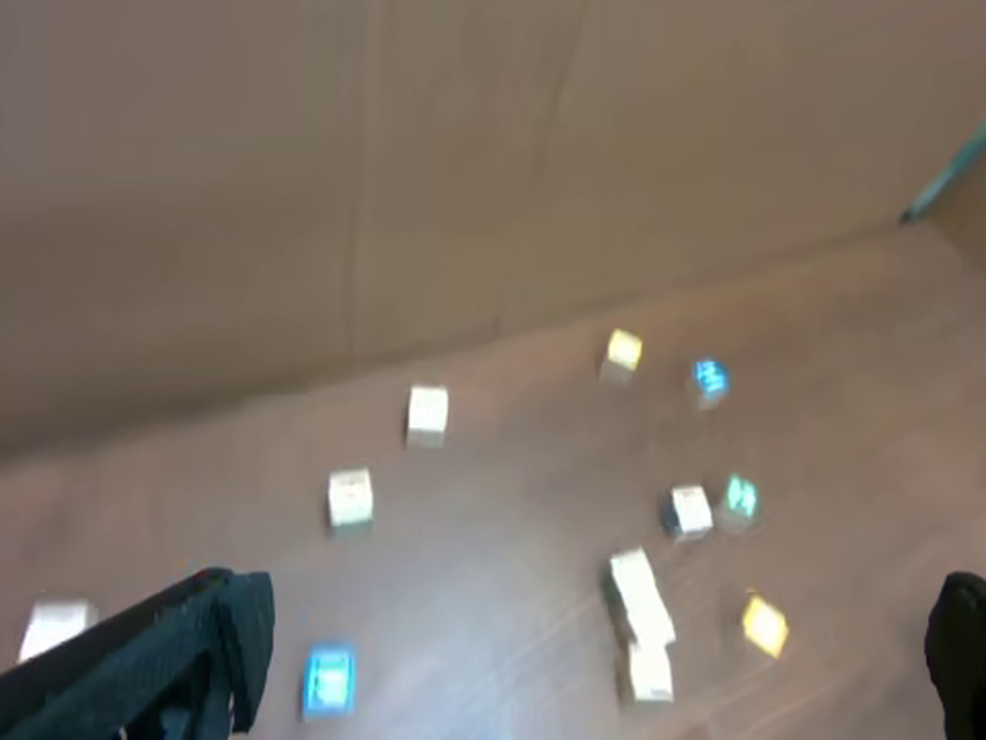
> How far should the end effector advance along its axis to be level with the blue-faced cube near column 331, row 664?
about 9.2 in
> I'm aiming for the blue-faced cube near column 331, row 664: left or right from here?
left
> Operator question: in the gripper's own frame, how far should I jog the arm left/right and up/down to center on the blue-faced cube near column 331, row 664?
left 6.2 in, then down 11.5 in
